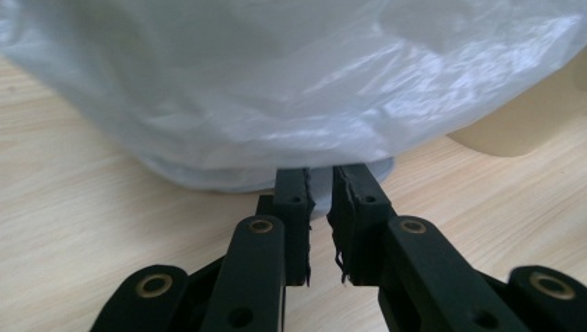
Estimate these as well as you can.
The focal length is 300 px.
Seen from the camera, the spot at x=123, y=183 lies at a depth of 18 centimeters.
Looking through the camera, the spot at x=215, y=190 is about 18 centimeters away.
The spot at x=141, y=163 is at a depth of 18 centimeters.
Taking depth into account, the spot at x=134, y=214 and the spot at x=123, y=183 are 2 centimeters apart.
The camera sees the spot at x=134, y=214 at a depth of 17 centimeters.
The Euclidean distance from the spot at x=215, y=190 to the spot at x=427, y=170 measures 15 centimeters.
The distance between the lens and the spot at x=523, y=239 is 20 centimeters.
